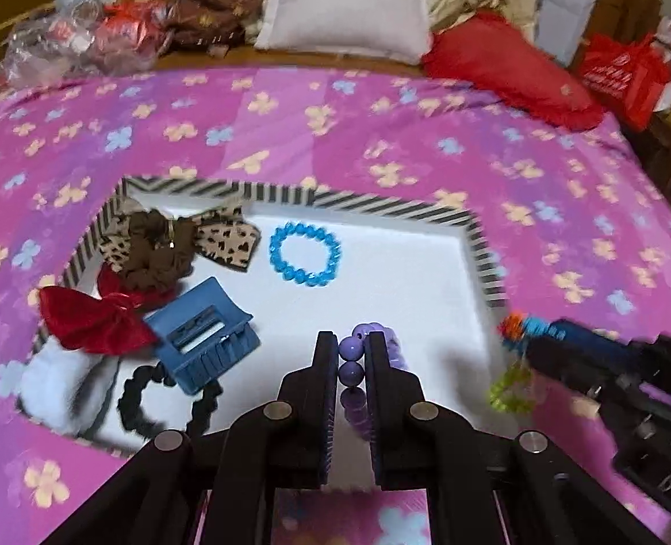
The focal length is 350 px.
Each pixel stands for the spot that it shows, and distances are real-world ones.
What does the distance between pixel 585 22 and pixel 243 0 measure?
115.0 centimetres

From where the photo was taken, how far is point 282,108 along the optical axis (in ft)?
1.420

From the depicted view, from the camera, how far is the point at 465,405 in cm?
23.0

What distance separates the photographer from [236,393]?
219 millimetres

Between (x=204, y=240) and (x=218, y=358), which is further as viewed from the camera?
(x=204, y=240)

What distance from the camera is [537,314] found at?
288 mm

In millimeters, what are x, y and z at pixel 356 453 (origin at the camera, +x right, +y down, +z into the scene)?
(12, 117, 207)

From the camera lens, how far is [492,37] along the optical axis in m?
0.611

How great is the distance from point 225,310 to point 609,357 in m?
0.220

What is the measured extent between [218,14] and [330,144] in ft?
1.675

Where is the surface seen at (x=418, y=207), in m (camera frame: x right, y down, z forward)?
(0.073, -0.057, 0.302)

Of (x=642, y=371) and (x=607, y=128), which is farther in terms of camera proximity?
(x=607, y=128)

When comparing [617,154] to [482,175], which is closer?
[482,175]

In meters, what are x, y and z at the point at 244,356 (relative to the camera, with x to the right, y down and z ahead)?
(-0.063, 0.058, 0.234)

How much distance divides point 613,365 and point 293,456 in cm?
12.3

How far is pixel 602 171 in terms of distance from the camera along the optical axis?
0.484 metres

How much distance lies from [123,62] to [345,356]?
28.51 inches

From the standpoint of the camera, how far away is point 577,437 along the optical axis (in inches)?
8.60

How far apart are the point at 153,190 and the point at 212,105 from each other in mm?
211

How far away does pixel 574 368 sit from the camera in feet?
0.377

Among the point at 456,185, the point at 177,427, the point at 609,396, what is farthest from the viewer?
the point at 456,185

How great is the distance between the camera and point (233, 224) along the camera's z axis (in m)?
0.285

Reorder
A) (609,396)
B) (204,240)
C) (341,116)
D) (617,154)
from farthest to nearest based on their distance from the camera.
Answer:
(617,154), (341,116), (204,240), (609,396)
